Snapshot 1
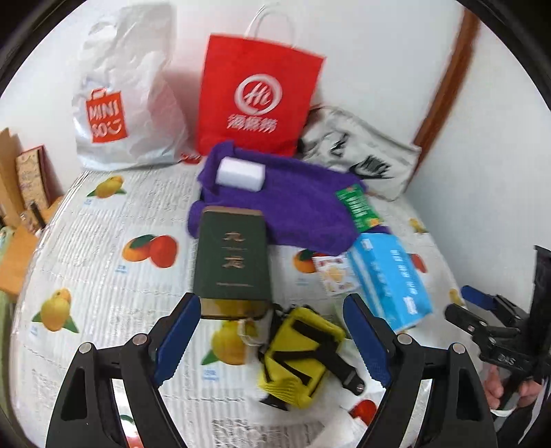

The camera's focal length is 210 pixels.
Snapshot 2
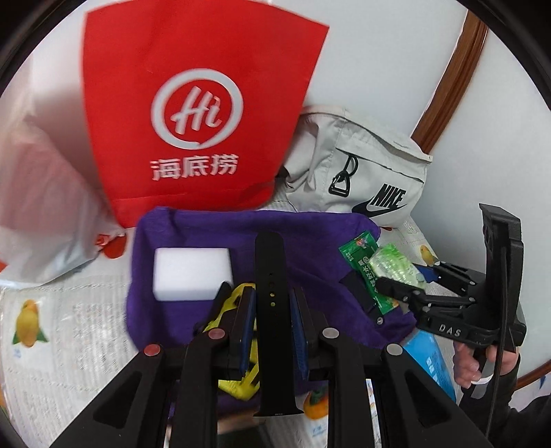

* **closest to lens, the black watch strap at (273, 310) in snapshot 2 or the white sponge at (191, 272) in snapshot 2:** The black watch strap.
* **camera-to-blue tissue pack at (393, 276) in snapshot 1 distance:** 0.26 metres.
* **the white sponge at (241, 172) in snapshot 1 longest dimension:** 0.09 metres.
